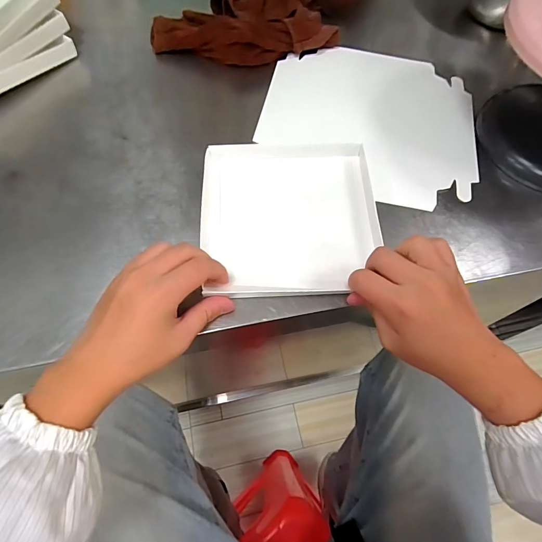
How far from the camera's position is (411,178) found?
0.41m

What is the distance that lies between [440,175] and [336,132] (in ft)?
0.44

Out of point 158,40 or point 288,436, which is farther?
point 288,436

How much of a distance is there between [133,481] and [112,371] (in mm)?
237

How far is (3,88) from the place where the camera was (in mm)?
445

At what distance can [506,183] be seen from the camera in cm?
40.9

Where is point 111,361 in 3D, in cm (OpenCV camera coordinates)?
(-11.9, 6.7, 26.0)

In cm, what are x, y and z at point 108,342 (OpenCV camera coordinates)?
(-12.2, 5.3, 26.2)

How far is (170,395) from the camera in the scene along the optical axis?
1.04 meters

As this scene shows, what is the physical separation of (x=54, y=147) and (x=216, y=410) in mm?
863

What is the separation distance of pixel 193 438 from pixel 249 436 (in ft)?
0.54

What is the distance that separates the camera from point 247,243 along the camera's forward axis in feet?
1.21

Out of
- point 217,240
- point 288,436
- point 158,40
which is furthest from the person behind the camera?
point 288,436

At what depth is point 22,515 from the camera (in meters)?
0.21

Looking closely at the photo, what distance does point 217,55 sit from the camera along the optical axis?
49.1 cm

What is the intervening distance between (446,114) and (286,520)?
0.64 m

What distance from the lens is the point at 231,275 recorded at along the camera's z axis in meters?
0.34

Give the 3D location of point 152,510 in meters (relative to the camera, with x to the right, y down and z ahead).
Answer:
(-0.138, 0.278, 0.405)

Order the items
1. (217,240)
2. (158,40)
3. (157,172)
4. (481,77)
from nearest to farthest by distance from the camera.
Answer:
1. (217,240)
2. (157,172)
3. (158,40)
4. (481,77)

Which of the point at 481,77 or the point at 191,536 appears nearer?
the point at 191,536

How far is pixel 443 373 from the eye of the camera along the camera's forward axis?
279mm

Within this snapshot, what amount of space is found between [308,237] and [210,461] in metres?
0.87

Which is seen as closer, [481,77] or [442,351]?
[442,351]
